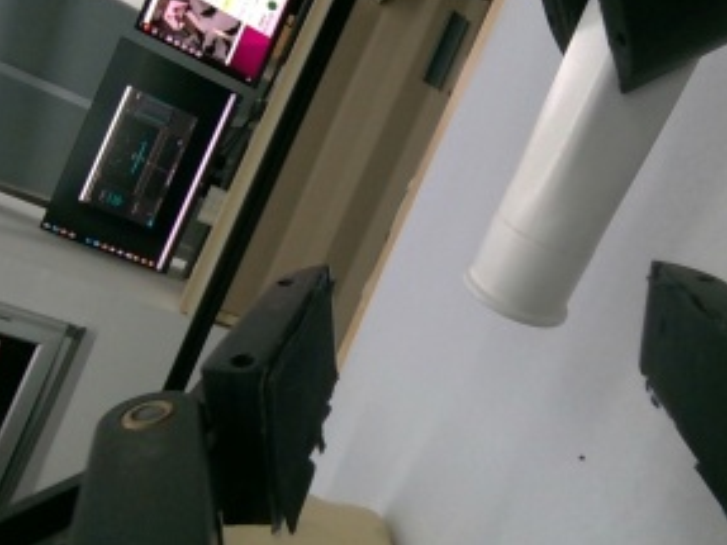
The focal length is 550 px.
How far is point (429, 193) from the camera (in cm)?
43.4
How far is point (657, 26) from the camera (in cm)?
9.1
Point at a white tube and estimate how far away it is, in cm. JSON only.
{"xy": [599, 125], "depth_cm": 10.7}
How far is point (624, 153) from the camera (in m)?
0.109
